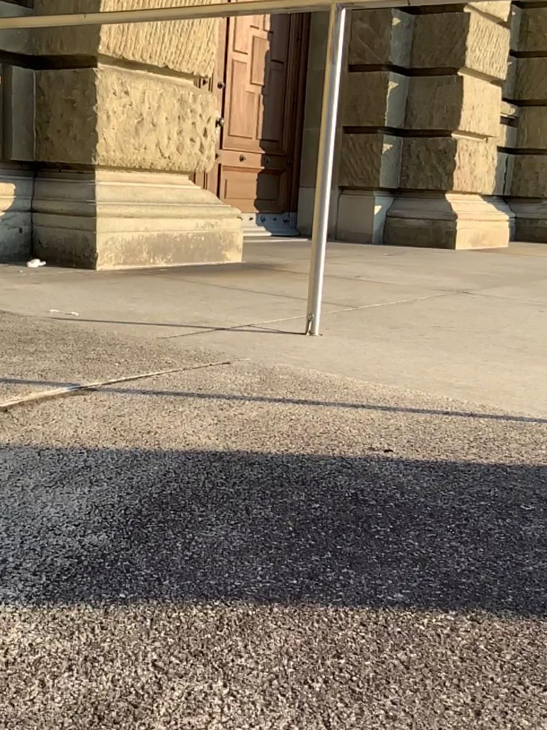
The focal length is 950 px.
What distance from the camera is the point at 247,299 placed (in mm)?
3739

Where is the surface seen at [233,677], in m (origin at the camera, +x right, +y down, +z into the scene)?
(-0.03, 0.27, 0.81)

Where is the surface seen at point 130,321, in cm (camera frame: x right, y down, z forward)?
(-42, -13, 276)

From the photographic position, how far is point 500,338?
3175 mm

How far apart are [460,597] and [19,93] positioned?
4.22 m

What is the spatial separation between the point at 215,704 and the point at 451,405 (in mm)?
1265

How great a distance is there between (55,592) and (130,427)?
0.59 meters

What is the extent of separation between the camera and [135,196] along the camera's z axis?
15.1 ft

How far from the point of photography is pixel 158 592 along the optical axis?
961mm

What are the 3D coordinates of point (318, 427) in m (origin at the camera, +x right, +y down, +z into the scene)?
(0.08, 0.11, 1.63)

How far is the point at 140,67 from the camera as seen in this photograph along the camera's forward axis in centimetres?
466

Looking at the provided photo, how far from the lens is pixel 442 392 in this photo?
2.10 m

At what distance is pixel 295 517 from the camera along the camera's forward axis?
46.8 inches

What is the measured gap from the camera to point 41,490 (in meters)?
1.22

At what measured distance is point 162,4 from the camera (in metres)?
4.76
